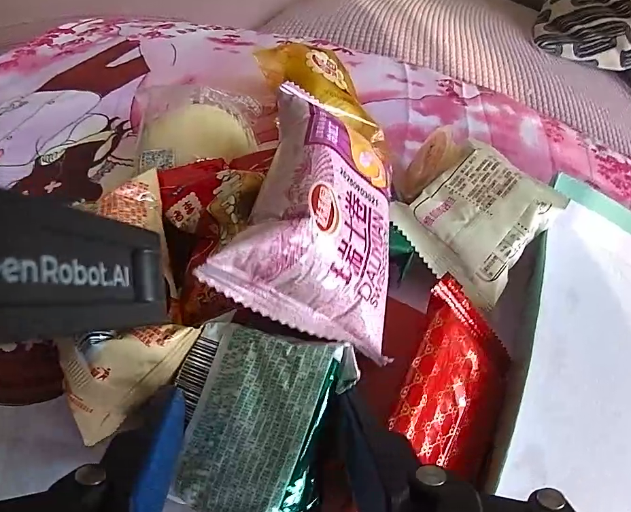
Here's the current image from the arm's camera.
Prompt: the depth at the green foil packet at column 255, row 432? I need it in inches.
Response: 4.1

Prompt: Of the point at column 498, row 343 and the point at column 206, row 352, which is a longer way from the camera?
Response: point at column 498, row 343

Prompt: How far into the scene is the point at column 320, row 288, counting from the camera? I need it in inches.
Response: 4.7

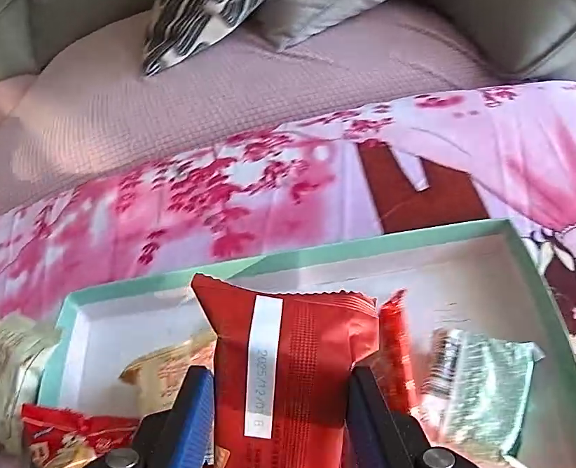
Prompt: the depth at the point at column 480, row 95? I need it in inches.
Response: 14.5

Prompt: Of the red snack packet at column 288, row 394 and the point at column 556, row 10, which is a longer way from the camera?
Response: point at column 556, row 10

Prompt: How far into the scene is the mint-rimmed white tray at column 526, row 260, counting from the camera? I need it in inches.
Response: 8.7

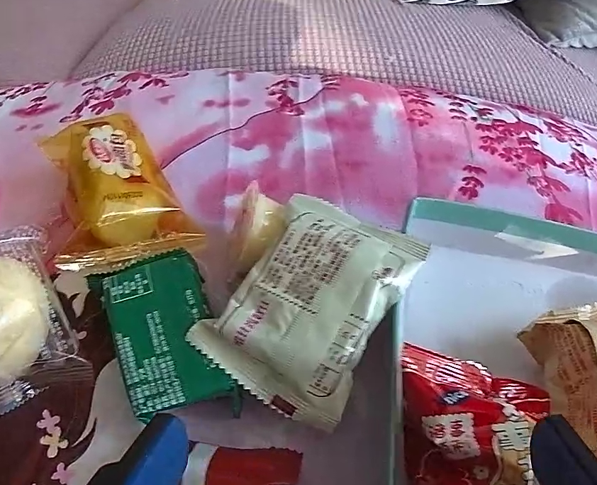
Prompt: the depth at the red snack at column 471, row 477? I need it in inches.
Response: 4.4

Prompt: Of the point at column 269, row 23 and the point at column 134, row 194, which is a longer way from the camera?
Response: point at column 269, row 23

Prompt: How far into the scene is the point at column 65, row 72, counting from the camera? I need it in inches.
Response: 16.1

